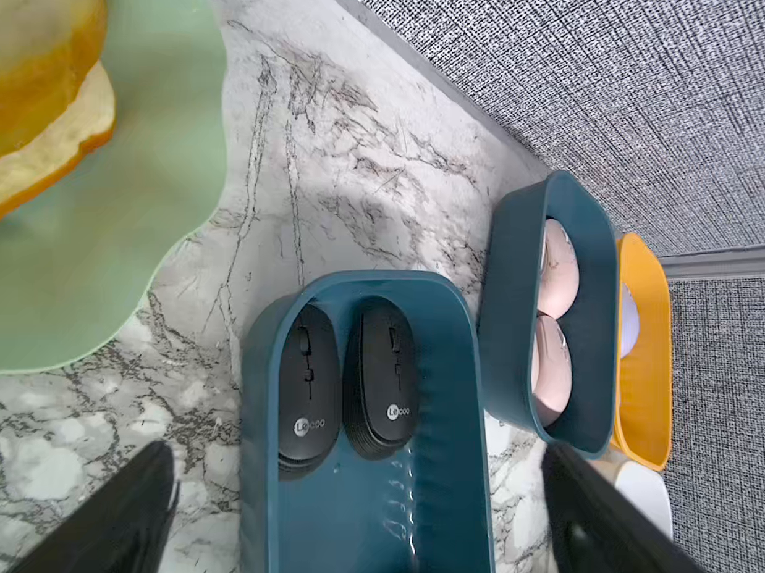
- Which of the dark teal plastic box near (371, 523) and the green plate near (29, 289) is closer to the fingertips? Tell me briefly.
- My pick is the green plate.
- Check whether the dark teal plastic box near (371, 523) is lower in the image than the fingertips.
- Yes.
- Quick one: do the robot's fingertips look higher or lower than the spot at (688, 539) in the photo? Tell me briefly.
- The robot's fingertips are higher in the photo.
